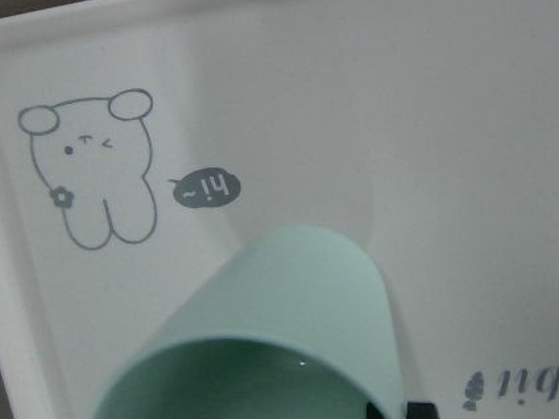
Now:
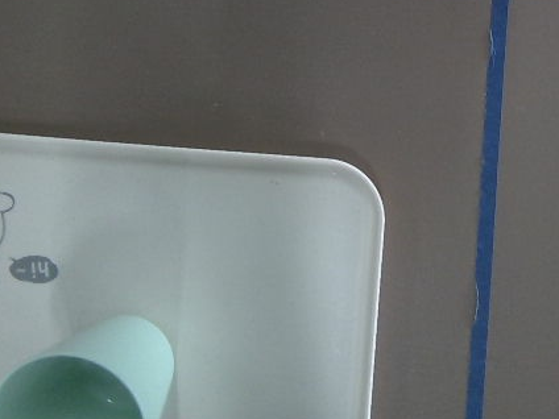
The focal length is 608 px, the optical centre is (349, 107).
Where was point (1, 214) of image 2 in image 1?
[140, 120]
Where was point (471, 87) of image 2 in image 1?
out of view
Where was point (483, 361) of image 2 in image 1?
out of view
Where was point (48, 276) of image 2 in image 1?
[228, 193]
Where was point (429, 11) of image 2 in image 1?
out of view
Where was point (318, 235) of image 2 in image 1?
out of view
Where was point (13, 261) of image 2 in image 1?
[176, 184]
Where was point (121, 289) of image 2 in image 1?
[338, 191]
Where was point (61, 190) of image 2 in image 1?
[210, 64]
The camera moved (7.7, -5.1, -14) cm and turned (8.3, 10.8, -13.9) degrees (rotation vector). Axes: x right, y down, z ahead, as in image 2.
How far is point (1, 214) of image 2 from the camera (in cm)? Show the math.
Same point in image 1: (140, 120)
Lens distortion: small
Without the rotation = (140, 120) rotated by (-8.3, -10.8, 13.9) degrees = (-8, 143)
Disparity in y = 143 - 214 = -71 px
Pixels from centre = 143 - 107 = 36 px
Depth = (focal length · move down - pixels from centre · move ahead) / disparity = (608 · (-5.1) - 36 · (-14)) / (-71) = (-3100.8 - (-504)) / (-71) = -2596.8 / (-71) = 36.6 cm
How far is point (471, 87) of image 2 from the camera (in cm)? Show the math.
Same point in image 1: out of view, so can't triangulate
Depth ≈ 36.6 cm
